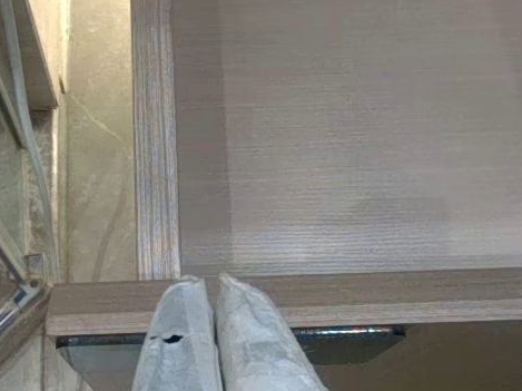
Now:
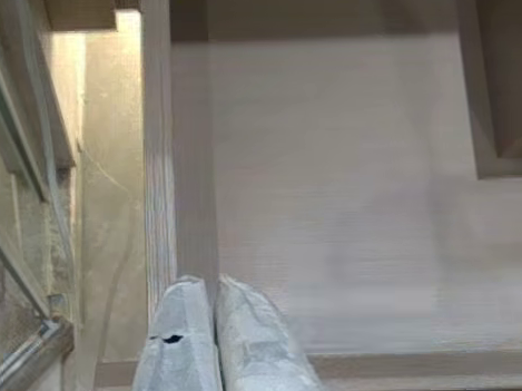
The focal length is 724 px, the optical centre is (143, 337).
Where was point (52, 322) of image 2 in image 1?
[30, 286]
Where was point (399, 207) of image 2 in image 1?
[457, 124]
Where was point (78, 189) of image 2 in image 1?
[61, 136]
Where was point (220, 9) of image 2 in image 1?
out of view
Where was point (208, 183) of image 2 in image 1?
[216, 96]
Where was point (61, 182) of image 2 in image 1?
[40, 124]
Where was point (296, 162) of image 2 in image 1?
[326, 69]
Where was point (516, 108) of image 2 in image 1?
out of view
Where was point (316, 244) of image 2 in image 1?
[353, 170]
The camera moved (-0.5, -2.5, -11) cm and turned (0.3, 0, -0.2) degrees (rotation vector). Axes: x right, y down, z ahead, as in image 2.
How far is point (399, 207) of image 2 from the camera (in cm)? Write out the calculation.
Match in image 1: (457, 124)
Lens distortion: small
With the camera's turn undone = (457, 124) rotated by (-0.3, 0, 0.2) degrees = (457, 129)
Disparity in y = 129 - 207 = -78 px
Pixels from centre = 129 - 337 = -208 px
Depth = (focal length × move down - pixels from centre × move ahead) / disparity = (724 × (-2.5) - (-208) × (-11)) / (-78) = (-1810 - 2288) / (-78) = -4098 / (-78) = 52.5 cm
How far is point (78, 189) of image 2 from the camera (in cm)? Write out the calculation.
Match in image 1: (61, 136)
Lens distortion: small
With the camera's turn undone = (61, 136) rotated by (-0.3, 0, 0.2) degrees = (62, 140)
Disparity in y = 140 - 189 = -49 px
Pixels from centre = 140 - 337 = -197 px
Depth = (focal length × move down - pixels from centre × move ahead) / disparity = (724 × (-2.5) - (-197) × (-11)) / (-49) = (-1810 - 2167) / (-49) = -3977 / (-49) = 81.2 cm
